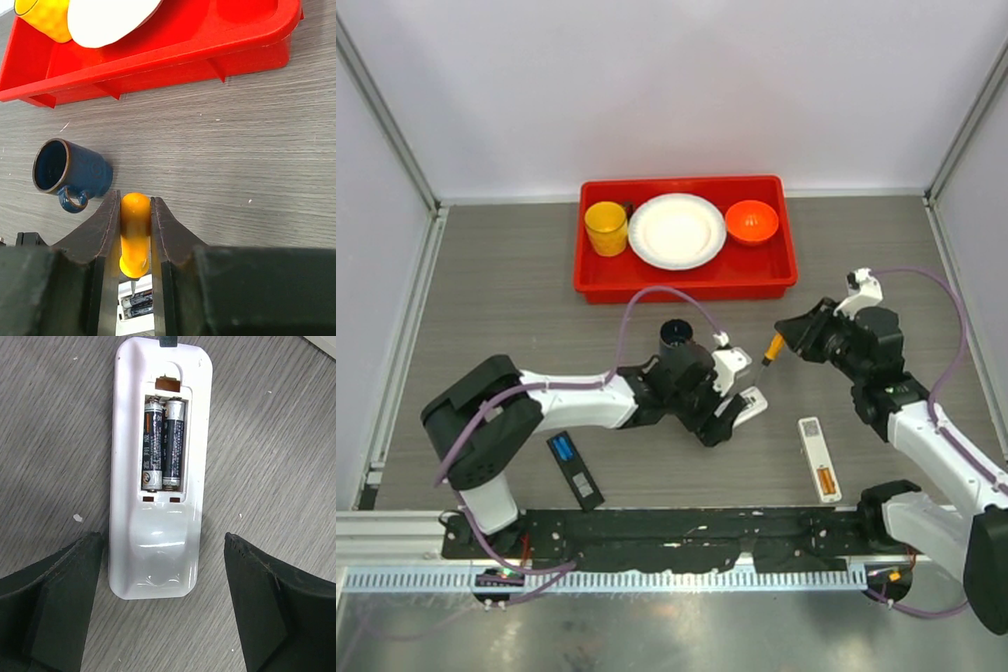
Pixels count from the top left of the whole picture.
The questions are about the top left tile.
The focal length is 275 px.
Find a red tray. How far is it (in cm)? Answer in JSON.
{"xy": [196, 49], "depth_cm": 22.6}
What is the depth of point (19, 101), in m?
0.550
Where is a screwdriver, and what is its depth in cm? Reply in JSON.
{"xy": [134, 241], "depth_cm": 13.2}
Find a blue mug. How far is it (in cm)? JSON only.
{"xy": [72, 171], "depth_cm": 29.3}
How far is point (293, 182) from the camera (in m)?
0.232
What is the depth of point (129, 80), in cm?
32.2
